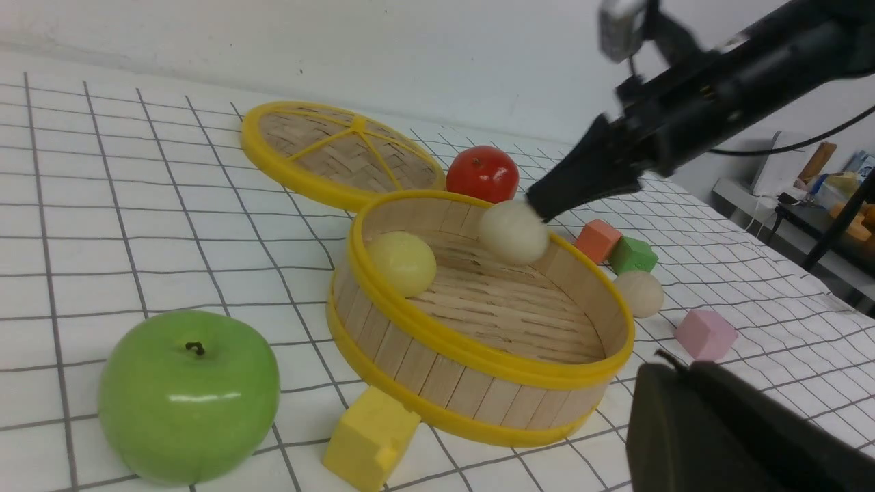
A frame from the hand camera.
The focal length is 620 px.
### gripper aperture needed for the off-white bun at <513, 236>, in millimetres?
57

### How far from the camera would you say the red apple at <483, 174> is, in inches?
24.8

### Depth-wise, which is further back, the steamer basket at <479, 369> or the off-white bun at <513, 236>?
off-white bun

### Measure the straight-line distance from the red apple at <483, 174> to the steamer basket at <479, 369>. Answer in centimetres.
31.1

